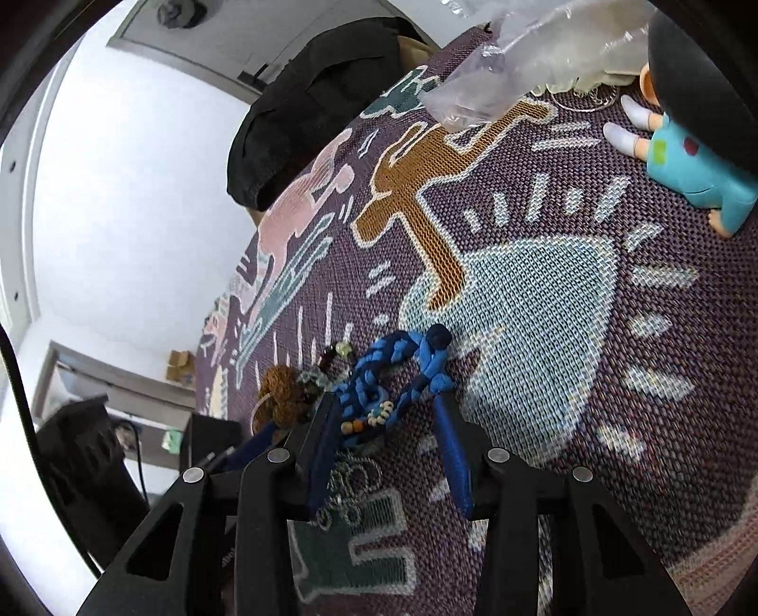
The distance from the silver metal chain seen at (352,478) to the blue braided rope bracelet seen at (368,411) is 2 in.
